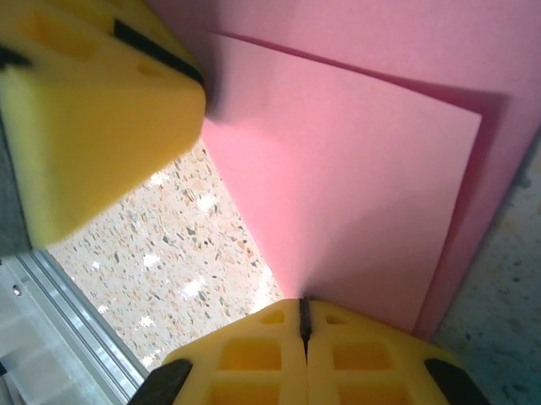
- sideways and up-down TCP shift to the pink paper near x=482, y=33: 2.4 cm right, 6.8 cm up.
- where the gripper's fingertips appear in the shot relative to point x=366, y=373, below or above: Above.
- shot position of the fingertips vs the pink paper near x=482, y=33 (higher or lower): Lower.
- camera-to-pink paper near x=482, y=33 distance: 5.1 cm.
